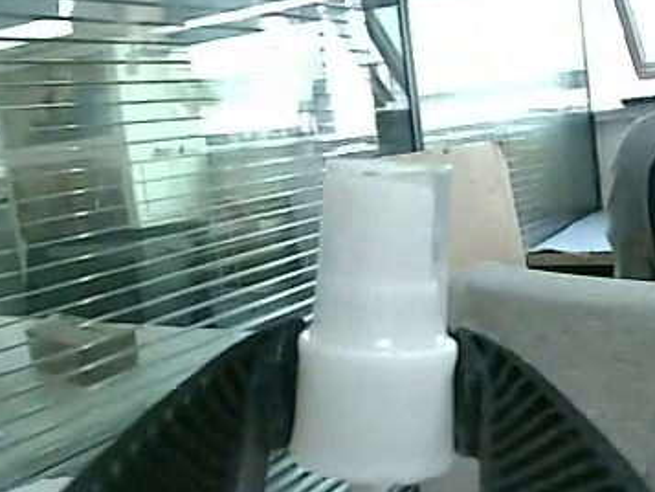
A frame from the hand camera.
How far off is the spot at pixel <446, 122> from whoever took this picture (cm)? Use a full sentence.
The spot at pixel <446, 122> sits 152.1 cm from the camera.
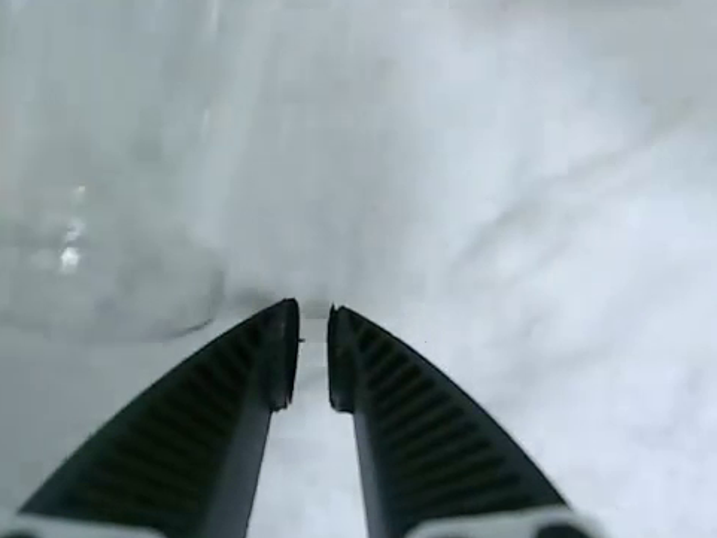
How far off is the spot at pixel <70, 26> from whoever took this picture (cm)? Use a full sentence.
The spot at pixel <70, 26> sits 11.8 cm from the camera.
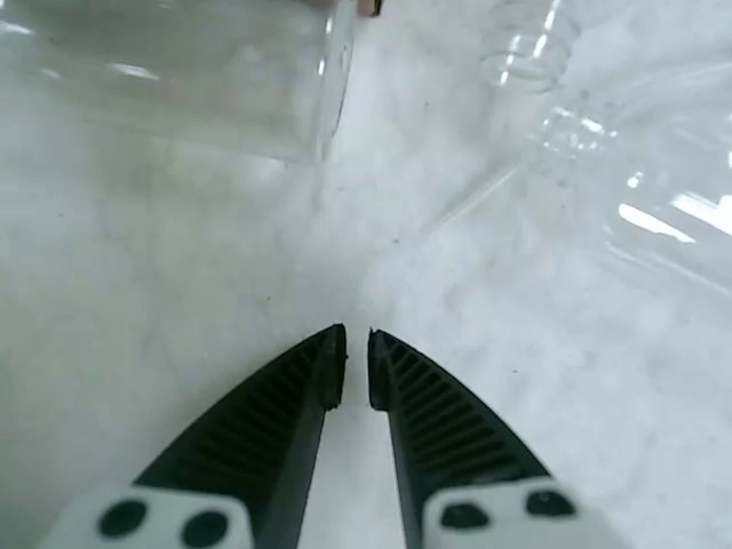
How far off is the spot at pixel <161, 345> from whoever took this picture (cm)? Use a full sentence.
The spot at pixel <161, 345> sits 13.7 cm from the camera.
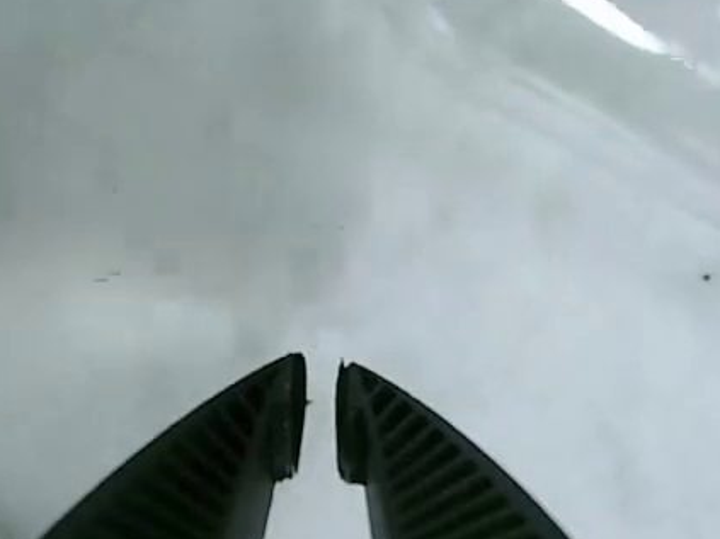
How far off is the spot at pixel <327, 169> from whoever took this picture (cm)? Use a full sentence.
The spot at pixel <327, 169> sits 12.4 cm from the camera.
